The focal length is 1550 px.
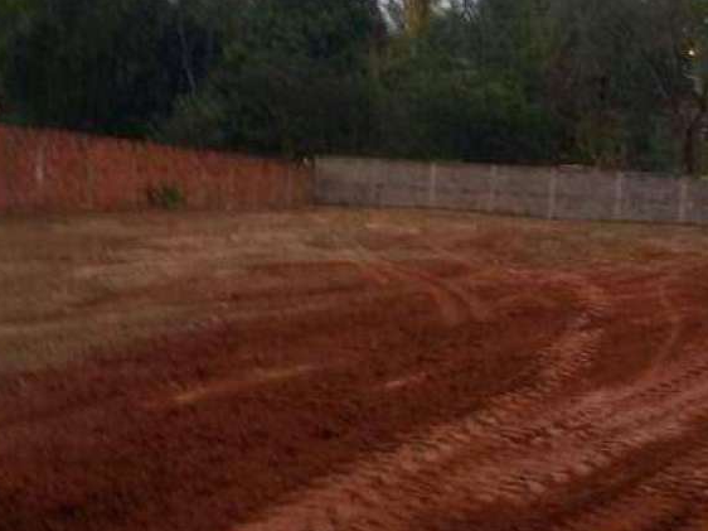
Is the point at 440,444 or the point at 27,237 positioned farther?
the point at 27,237

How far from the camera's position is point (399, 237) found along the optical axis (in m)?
33.7

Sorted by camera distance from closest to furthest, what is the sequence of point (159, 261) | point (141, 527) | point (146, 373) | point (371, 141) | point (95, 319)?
point (141, 527) < point (146, 373) < point (95, 319) < point (159, 261) < point (371, 141)

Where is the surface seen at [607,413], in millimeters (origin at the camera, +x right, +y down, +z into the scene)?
(1948, 1131, 11845)

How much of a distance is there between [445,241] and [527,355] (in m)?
18.1

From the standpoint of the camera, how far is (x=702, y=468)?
9.98 metres

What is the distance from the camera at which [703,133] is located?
58.0 metres

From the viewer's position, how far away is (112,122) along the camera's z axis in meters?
54.3

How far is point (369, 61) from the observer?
5744 centimetres

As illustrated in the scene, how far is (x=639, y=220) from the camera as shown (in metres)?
48.1

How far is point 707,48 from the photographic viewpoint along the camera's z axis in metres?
49.6

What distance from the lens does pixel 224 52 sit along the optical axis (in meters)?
54.2

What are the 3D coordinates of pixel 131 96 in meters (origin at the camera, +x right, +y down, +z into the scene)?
(-7.82, -5.94, 54.43)

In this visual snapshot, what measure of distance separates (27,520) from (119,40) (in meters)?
45.4

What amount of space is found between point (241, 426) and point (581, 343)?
6.15 metres

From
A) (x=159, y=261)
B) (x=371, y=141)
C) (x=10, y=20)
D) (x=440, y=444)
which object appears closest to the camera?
(x=440, y=444)

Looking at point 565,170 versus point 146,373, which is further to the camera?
point 565,170

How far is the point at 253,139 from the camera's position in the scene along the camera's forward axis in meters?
53.0

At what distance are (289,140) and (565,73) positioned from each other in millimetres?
10493

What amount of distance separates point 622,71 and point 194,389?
41.8 meters

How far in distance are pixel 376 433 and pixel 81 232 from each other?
19167mm

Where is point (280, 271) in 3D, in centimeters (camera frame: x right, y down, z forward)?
(-110, 9, 2306)
